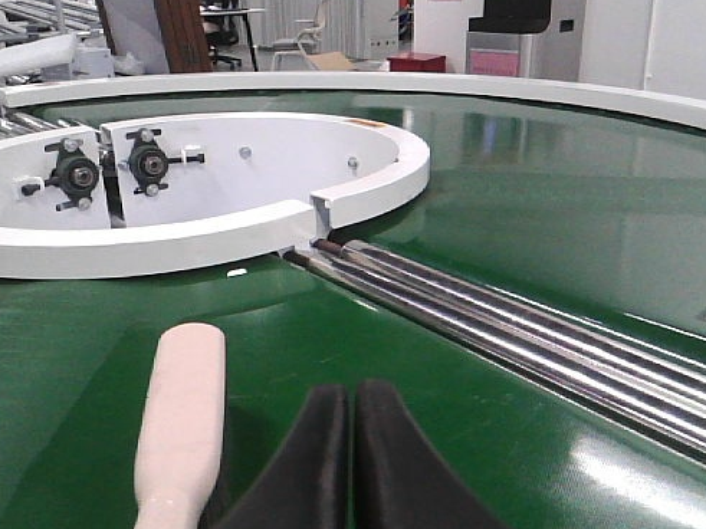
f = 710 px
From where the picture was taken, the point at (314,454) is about 9.1 cm away.
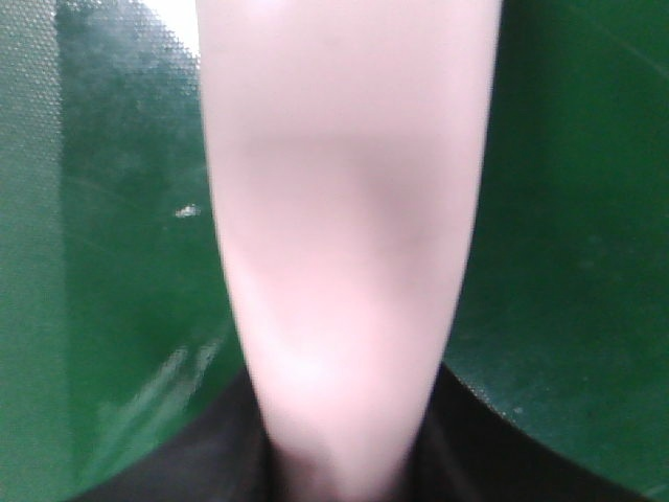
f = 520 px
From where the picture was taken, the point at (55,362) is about 15.0 cm away.
